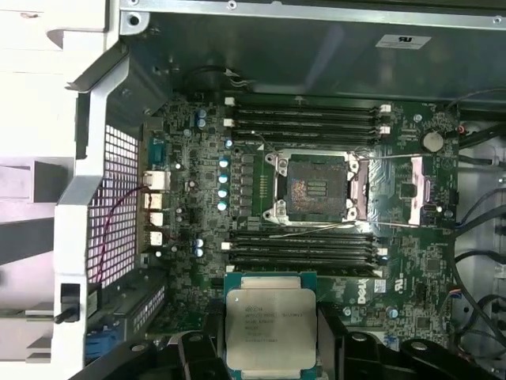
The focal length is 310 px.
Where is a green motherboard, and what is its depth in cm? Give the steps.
Location: (333, 188)
Edges: (162, 214), (452, 227)
Apparent size = √((452 − 162)² + (227 − 214)²) = 290 px
Actual size ≈ 28.7 cm
Depth = focal length × actual size ÷ apparent size = 310 × 28.7 ÷ 290 = 30.7 cm
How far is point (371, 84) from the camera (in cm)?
27.9
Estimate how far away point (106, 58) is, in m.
0.164
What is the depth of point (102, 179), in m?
0.172
